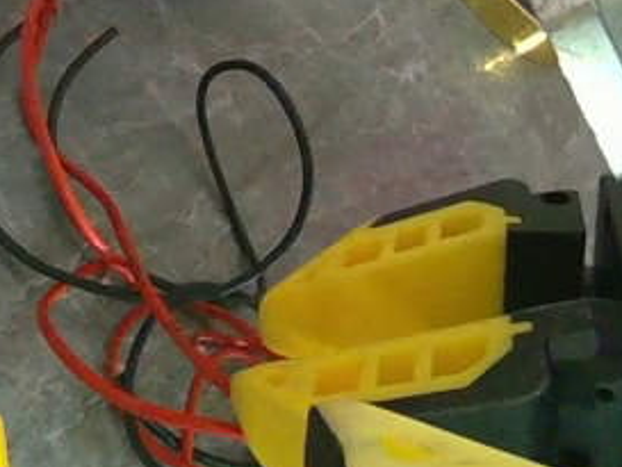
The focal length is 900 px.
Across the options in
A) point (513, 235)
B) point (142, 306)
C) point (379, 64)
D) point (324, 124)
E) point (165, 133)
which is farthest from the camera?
point (379, 64)

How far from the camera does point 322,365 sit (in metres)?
0.191

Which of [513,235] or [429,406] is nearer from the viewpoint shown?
[429,406]

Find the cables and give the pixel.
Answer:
[64,185]

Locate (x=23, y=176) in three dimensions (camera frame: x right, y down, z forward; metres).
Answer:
(-0.083, -0.016, 0.253)

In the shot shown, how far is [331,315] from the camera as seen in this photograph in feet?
0.734

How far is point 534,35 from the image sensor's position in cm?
49.4

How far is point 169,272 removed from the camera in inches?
11.04

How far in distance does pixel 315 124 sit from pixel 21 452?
0.596ft

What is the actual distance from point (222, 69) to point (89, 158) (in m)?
0.076

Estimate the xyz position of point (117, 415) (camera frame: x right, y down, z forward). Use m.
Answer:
(-0.054, 0.050, 0.250)

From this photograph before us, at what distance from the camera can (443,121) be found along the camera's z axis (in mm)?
426

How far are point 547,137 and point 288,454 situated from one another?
0.343 meters

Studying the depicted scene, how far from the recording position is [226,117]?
1.064 feet

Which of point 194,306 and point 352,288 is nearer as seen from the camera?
point 352,288

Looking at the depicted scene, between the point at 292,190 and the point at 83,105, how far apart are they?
9.0 centimetres

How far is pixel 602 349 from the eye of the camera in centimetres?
16.9

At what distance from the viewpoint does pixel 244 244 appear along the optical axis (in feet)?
1.001
